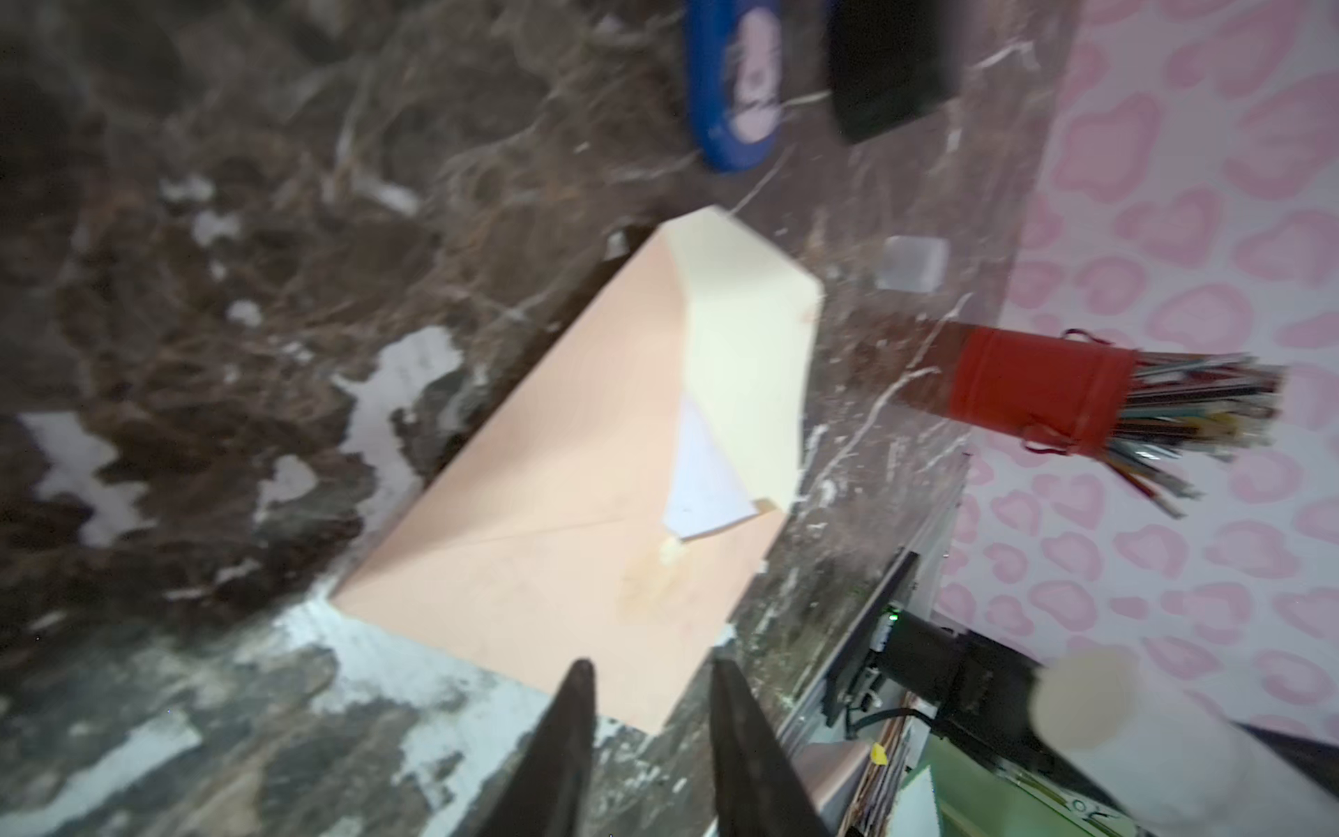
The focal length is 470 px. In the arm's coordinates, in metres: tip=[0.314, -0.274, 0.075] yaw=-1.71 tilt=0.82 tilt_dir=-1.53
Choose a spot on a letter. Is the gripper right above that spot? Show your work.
Letter: at (699, 478)
Spot straight below the gripper: (512, 574)
Error right in the picture ≈ 0.073 m
Error up in the picture ≈ 0.003 m
Picture right, in the arm's axes = (cos(yaw), sin(yaw)) = (cos(-1.71), sin(-1.71)) = (-0.139, -0.990)
Picture up, in the arm's axes = (-sin(yaw), cos(yaw)) = (0.990, -0.139)
Move = error right · picture right + error up · picture up = 0.073 · (-0.139, -0.990) + 0.003 · (0.990, -0.139) = (-0.007, -0.073) m
Goal = tip + move = (0.314, -0.274) + (-0.007, -0.073) = (0.307, -0.347) m
Distance to move = √((-0.007)² + (-0.073)²) = 0.073 m
Lined up (within 0.02 m)? 0.073 ≥ 0.02, so no
